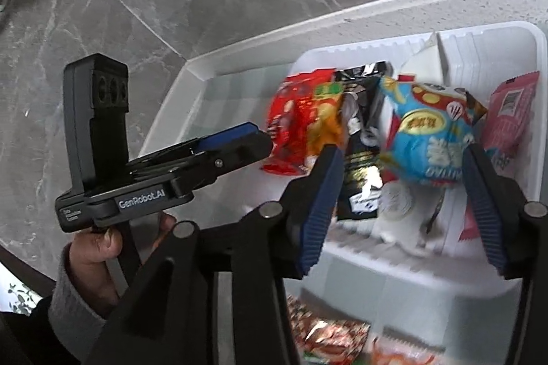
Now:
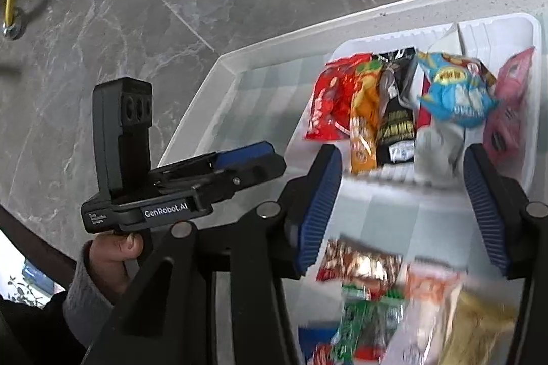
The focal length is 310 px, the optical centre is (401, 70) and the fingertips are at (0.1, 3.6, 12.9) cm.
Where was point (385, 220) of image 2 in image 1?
[349, 280]
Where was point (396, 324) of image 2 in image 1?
out of view
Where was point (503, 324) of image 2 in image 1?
out of view
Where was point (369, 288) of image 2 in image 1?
[331, 359]
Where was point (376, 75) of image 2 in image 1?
[335, 102]
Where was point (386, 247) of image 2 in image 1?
[352, 311]
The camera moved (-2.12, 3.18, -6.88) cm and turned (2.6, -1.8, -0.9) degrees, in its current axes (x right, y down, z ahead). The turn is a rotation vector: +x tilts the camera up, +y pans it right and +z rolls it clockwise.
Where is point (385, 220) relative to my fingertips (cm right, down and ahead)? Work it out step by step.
In image 1: (349, 280)
Lens distortion: too large to triangulate
Estimated depth ≈ 26.0 cm
Right of the camera ≈ -1.5 cm
Down from the camera ≈ 13.7 cm
Offset = (right, down, depth) − fingertips = (-1.5, 13.7, 26.0) − (0.1, 3.6, 12.9) = (-1.6, 10.1, 13.1) cm
Would the fingertips close on that exact spot? no
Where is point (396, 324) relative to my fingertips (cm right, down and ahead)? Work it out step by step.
In image 1: out of view, so can't triangulate
Estimated depth ≈ 18.3 cm
Right of the camera ≈ -0.4 cm
Down from the camera ≈ 20.0 cm
Offset = (right, down, depth) − fingertips = (-0.4, 20.0, 18.3) − (0.1, 3.6, 12.9) = (-0.5, 16.4, 5.4) cm
Would the fingertips close on that exact spot? no
